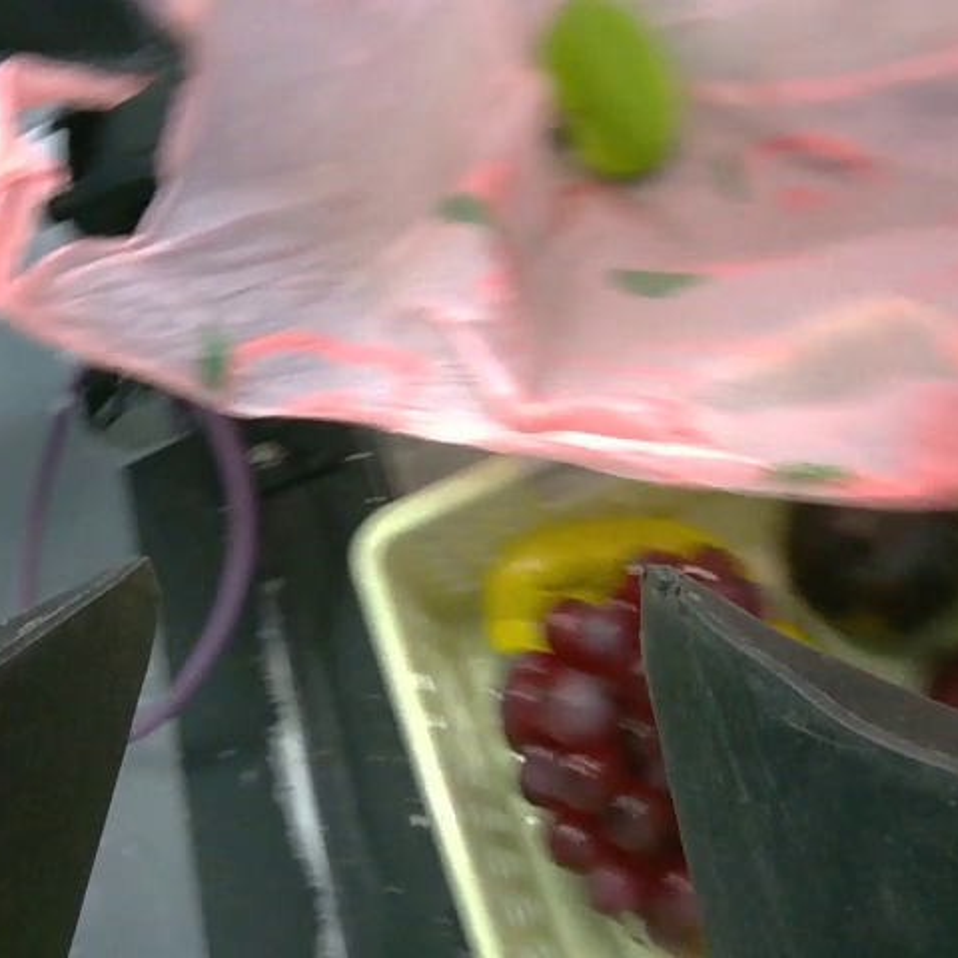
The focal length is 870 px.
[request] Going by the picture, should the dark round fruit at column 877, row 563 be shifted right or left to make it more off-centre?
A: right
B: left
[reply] A
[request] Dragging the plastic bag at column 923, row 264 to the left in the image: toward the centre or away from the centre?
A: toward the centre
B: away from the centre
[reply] A
